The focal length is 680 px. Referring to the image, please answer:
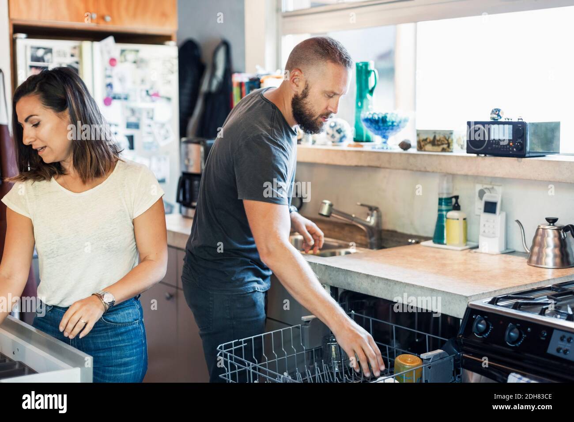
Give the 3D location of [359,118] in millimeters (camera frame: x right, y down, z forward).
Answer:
(315, -399, 2932)

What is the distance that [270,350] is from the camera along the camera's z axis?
2.59m

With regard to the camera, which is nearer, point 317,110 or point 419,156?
point 317,110

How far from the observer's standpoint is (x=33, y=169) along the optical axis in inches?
71.4

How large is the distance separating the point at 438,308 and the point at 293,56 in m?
0.85

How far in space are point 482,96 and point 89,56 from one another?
1.99m

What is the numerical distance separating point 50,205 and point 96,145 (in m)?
0.20

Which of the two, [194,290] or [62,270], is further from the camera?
[194,290]

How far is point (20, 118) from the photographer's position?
1730 mm

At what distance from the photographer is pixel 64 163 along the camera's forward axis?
1812 mm

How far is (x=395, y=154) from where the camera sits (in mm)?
2660

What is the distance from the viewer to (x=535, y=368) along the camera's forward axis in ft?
4.99

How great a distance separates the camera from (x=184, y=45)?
148 inches

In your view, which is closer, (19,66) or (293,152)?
(293,152)

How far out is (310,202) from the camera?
3.27 metres

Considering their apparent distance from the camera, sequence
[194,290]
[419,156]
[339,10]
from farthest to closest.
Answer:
[339,10]
[419,156]
[194,290]

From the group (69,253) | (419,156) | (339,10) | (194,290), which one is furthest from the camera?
(339,10)

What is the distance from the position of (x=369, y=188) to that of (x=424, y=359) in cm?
152

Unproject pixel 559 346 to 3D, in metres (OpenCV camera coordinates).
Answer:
(0.59, 0.30, 1.47)

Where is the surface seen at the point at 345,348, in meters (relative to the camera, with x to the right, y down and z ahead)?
(0.13, 0.31, 1.54)

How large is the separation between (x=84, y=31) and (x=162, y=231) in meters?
2.26

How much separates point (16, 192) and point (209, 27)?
222 cm

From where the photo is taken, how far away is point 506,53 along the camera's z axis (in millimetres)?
2629
